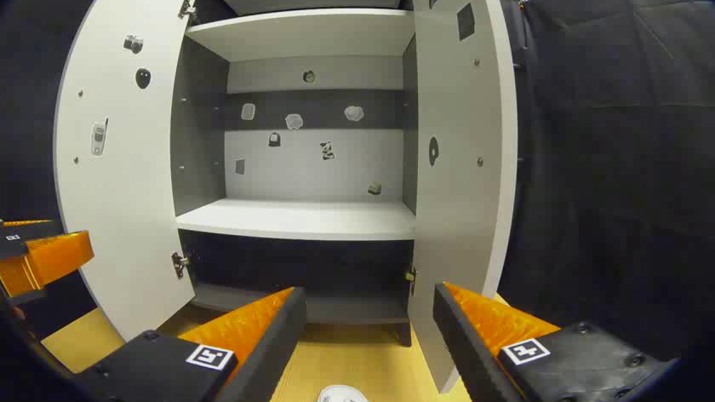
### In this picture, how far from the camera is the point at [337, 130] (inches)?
27 inches.

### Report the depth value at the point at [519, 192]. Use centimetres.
105 centimetres.

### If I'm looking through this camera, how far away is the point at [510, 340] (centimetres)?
8 centimetres.

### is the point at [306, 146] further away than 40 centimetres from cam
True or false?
True.

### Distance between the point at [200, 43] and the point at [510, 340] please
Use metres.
0.75 metres.

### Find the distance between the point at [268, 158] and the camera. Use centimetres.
72 centimetres.

